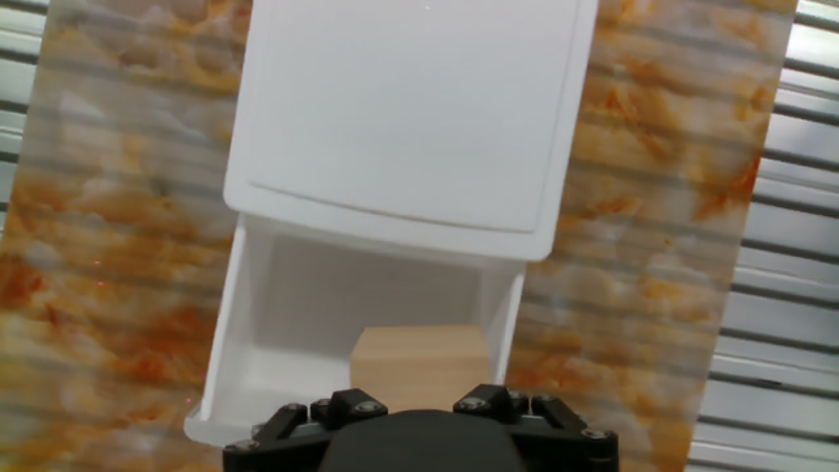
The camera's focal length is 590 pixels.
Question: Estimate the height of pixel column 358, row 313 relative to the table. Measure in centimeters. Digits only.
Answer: 9.4

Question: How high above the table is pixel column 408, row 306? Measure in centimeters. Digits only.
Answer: 9.5

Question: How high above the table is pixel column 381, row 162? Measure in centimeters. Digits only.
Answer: 20.1

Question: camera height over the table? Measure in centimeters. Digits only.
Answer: 49.9

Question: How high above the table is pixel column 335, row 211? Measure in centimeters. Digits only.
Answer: 20.0

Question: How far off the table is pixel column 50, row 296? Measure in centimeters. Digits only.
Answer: 0.0

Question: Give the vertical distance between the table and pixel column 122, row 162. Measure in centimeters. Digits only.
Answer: 0.0

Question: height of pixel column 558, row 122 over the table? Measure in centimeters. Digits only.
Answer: 20.1

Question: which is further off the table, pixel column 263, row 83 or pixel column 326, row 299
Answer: pixel column 263, row 83

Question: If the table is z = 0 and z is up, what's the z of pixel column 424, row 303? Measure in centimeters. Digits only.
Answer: 9.6

